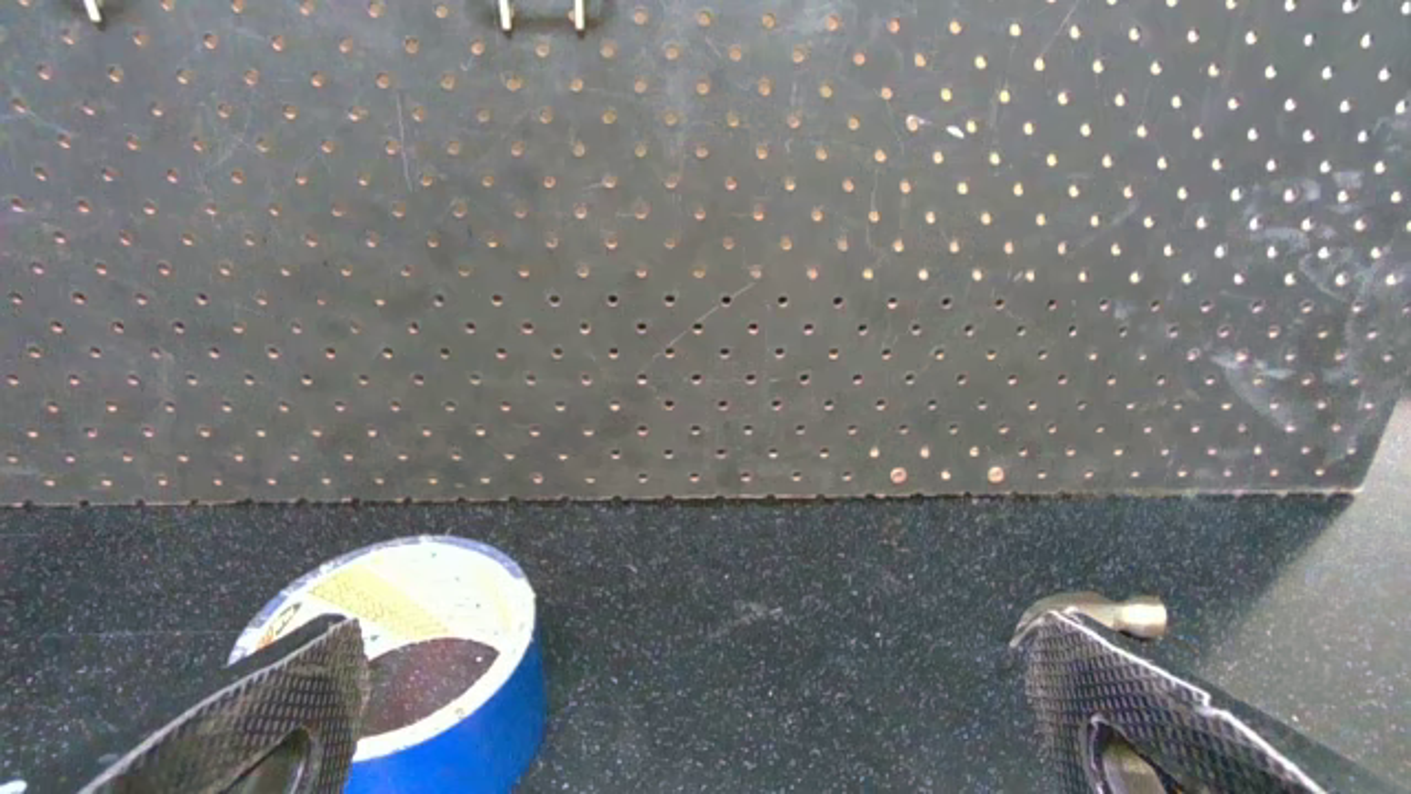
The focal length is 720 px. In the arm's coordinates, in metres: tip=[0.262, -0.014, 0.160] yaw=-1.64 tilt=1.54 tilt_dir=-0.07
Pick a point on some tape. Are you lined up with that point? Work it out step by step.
Tape: pixel (411, 653)
Spot straight below the gripper: below the picture
Error right in the picture ≈ -0.111 m
Error up in the picture ≈ 0.121 m
Picture right, in the arm's axes = (cos(yaw), sin(yaw)) = (cos(-1.64), sin(-1.64)) = (-0.069, -0.998)
Picture up, in the arm's axes = (-sin(yaw), cos(yaw)) = (0.998, -0.069)
Move = error right · picture right + error up · picture up = -0.111 · (-0.069, -0.998) + 0.121 · (0.998, -0.069) = (0.128, 0.102) m
Goal = tip + move = (0.262, -0.014) + (0.128, 0.102) = (0.390, 0.088) m
Length of the move = √(0.128² + 0.102²) = 0.164 m
Lined up (within 0.02 m)? 0.164 ≥ 0.02, so no
